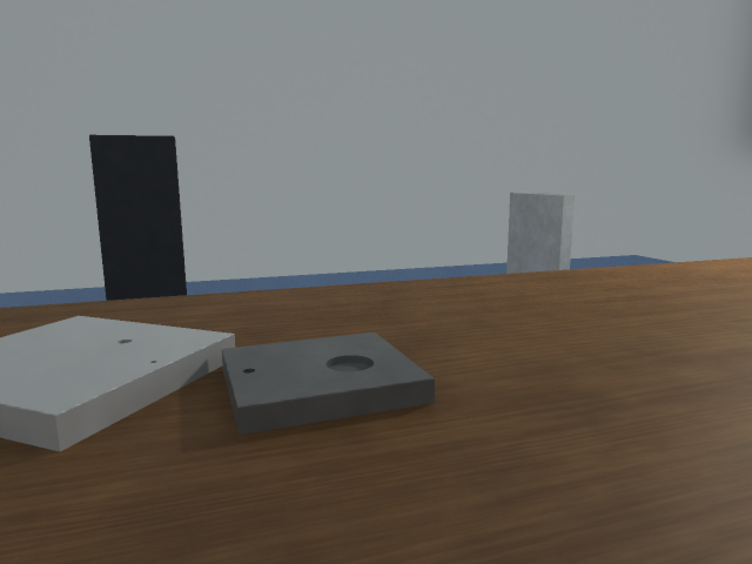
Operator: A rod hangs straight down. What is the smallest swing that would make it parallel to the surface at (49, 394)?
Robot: Approx. 90 degrees
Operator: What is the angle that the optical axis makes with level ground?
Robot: Approx. 11 degrees
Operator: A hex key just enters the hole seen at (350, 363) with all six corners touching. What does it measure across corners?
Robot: Approx. 3.2cm
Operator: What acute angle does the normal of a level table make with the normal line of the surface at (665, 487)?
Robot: Approx. 0 degrees
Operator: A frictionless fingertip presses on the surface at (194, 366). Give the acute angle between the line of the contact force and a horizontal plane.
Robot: Approx. 0 degrees
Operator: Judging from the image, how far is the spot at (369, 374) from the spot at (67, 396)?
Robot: Approx. 17.1cm
